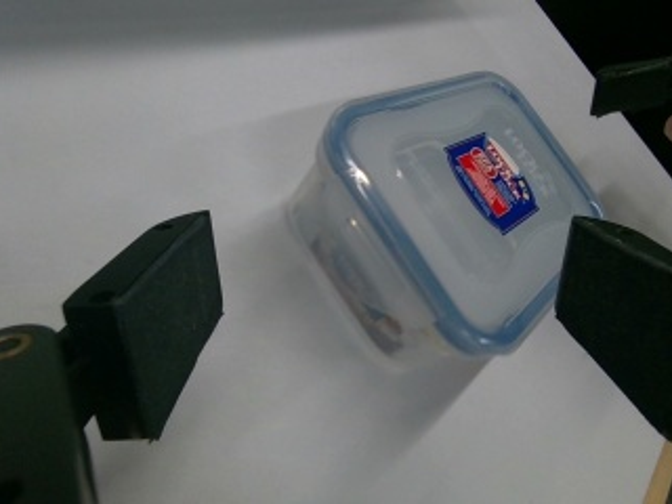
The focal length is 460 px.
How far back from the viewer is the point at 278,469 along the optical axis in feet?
0.450

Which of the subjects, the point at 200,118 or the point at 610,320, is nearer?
the point at 610,320

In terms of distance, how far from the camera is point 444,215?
0.473 ft

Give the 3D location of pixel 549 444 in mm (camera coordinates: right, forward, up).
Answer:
(93, 193, -84)

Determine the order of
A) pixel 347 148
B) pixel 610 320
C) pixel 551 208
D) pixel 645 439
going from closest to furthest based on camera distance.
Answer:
pixel 610 320 → pixel 347 148 → pixel 551 208 → pixel 645 439

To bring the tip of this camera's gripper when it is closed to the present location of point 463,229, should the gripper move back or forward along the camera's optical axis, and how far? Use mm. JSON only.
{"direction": "forward", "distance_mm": 38}

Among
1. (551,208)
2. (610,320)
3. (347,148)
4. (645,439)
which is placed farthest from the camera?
(645,439)

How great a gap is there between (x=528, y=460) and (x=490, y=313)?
0.294 ft

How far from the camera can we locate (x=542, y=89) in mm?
346

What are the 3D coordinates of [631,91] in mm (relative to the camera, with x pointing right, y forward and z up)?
(155, 229, 84)

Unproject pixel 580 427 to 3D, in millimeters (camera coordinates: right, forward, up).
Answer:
(115, 207, -83)

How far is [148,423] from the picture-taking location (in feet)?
0.250

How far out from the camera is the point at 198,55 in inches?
7.59

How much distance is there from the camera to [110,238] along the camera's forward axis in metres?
0.144

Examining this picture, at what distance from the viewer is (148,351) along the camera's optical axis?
0.077 metres

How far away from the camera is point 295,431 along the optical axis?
0.145 m

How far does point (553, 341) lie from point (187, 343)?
0.194m

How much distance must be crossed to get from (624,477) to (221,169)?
0.229 m

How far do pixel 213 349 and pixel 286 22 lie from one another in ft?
0.558

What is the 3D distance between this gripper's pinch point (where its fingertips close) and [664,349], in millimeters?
60

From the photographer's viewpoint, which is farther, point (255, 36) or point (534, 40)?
point (534, 40)

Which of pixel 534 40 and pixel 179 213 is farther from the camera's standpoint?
pixel 534 40

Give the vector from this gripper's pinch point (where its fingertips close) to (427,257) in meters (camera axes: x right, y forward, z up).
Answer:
(0.017, 0.026, -0.006)

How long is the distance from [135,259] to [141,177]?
8.7 centimetres

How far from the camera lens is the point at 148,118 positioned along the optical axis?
16.9cm

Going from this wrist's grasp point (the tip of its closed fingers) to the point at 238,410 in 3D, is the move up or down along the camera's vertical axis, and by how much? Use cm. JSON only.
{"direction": "down", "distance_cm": 5.3}

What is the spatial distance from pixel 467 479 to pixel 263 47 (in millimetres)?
204
